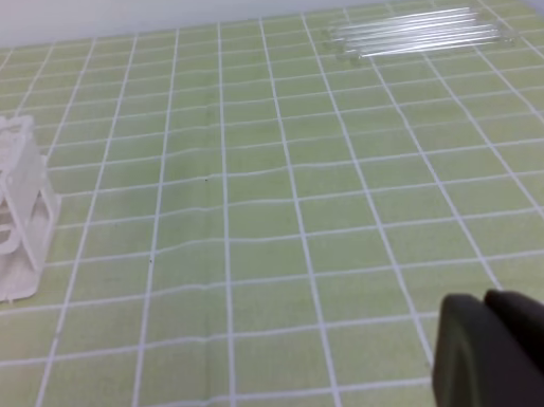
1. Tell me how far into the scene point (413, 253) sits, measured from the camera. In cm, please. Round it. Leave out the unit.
38
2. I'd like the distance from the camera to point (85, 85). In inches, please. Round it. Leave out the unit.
24
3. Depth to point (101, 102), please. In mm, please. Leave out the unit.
586
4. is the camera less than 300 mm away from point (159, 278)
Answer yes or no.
No.
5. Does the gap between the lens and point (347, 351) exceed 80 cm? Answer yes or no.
No.
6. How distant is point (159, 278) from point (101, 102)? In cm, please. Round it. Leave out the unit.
27
